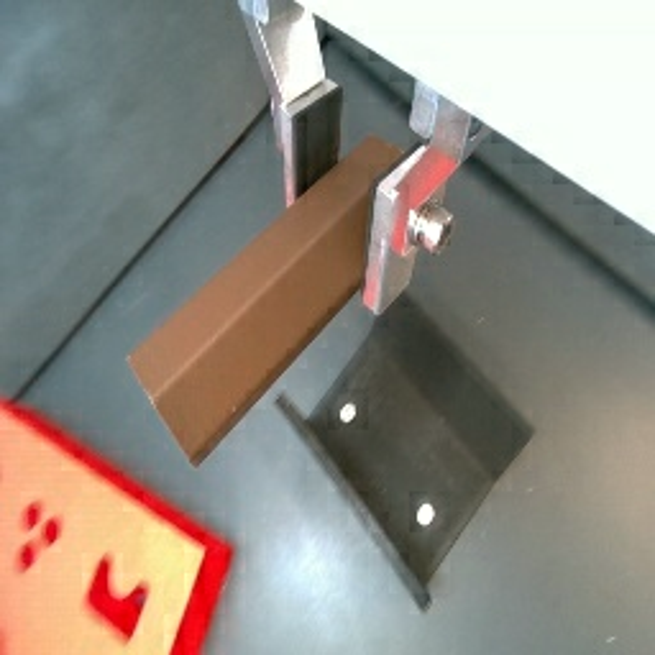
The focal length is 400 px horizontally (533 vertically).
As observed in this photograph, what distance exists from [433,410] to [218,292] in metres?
0.211

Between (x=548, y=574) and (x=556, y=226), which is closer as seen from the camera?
(x=548, y=574)

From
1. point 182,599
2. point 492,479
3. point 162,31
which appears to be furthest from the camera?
point 162,31

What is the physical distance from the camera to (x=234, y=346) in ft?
0.384

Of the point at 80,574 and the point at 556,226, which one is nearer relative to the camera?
the point at 80,574

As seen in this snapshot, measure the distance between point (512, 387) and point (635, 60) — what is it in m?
0.264

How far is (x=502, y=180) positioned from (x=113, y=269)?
357 millimetres

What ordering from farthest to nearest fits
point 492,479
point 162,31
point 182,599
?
point 162,31 > point 492,479 > point 182,599

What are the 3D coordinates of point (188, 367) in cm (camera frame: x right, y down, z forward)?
(-3.6, 0.8, 11.0)

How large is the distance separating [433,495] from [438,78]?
24.2 cm

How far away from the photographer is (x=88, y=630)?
0.841ft

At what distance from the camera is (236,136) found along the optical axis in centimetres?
39.6

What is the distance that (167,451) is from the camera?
13.08 inches

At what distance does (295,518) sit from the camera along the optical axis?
0.298 m

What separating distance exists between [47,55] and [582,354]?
0.455 meters

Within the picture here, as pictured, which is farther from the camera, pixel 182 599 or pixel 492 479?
pixel 492 479

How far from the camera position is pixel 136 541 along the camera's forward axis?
26.6cm

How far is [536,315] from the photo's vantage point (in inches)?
11.90

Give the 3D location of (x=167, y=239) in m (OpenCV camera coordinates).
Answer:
(-0.148, -0.067, 0.389)

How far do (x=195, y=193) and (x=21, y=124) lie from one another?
0.472 feet

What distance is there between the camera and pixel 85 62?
13.25 inches

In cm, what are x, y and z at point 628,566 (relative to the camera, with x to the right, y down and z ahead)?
(19.4, 11.2, 25.0)

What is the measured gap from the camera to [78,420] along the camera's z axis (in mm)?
357
